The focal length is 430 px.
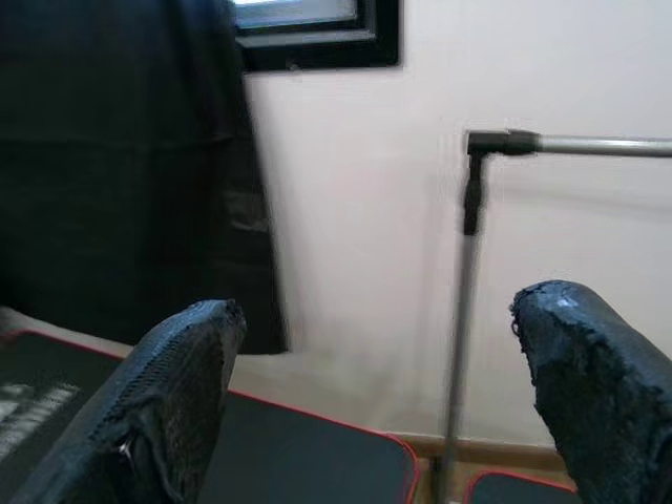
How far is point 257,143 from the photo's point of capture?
1.919 feet

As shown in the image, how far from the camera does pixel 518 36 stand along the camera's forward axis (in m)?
0.498

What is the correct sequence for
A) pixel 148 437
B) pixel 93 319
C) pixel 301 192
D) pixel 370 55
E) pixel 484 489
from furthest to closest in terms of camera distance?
1. pixel 93 319
2. pixel 301 192
3. pixel 370 55
4. pixel 484 489
5. pixel 148 437

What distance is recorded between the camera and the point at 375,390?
859 millimetres

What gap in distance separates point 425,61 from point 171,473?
0.553 meters

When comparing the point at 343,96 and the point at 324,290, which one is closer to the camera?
the point at 343,96

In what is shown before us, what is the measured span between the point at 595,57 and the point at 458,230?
0.886ft

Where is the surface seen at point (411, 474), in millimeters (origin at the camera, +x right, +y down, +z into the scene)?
(80, 243, 459)

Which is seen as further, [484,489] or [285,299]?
[285,299]

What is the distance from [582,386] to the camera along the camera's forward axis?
7.5 centimetres

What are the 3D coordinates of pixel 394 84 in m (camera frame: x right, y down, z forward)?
(0.075, -0.211, 0.550)

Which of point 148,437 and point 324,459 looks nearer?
point 148,437

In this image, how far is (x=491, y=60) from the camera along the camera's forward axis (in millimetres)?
516

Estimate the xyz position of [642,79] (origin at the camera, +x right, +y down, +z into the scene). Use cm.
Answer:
(35.5, -19.6, 49.6)

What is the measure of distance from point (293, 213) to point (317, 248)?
0.072 m

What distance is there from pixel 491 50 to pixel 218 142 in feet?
1.203

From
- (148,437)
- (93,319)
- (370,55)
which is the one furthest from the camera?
(93,319)

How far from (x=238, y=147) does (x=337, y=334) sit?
1.282ft

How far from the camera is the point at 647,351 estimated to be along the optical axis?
6.8 centimetres

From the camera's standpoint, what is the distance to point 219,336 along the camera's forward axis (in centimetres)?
8.7

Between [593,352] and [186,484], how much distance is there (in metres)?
0.072

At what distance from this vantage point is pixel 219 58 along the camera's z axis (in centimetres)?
52.6

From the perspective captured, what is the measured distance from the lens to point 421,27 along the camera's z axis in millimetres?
512
